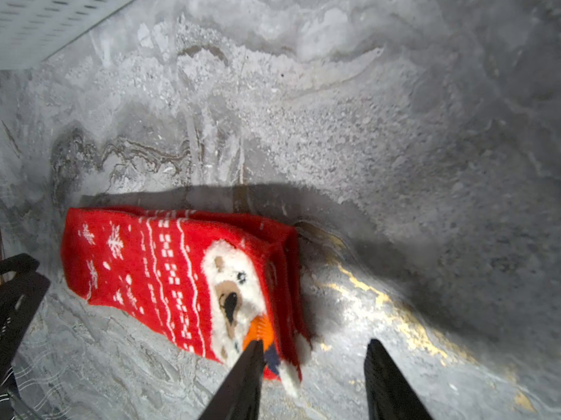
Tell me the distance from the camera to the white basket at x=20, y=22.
around 6.2 in
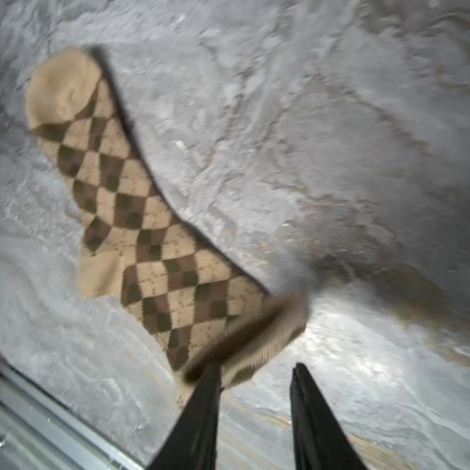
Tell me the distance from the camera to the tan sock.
around 7.3 in
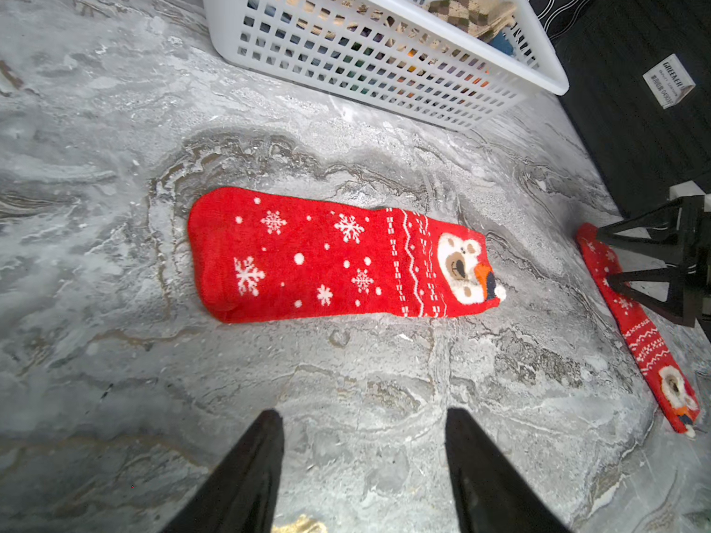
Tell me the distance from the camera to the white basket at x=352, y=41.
around 8.9 in
